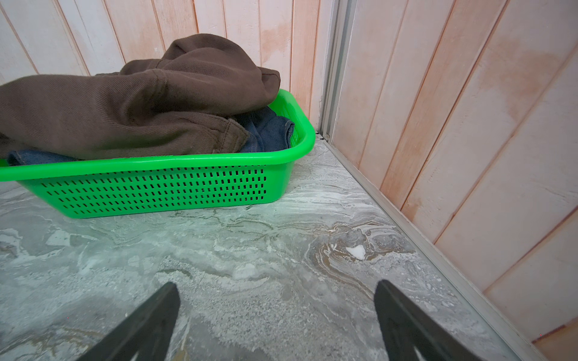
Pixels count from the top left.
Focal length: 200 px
1. Camera-to-point (167, 295) range in metres? Round it.
0.08
2. Camera-to-point (109, 128) range in metres? Round it.
0.19
3. Is the camera more than 0.18 meters away from point (222, 85)? Reply YES or NO.
YES
4. Tell me the distance between point (492, 179) and point (212, 317). [metres] Round it.
0.33
5. Point (382, 154) vs point (212, 317), which is nearer the lens?
point (212, 317)
6. Tell me the distance from the viewpoint to point (222, 243). [metres] Round it.
0.24
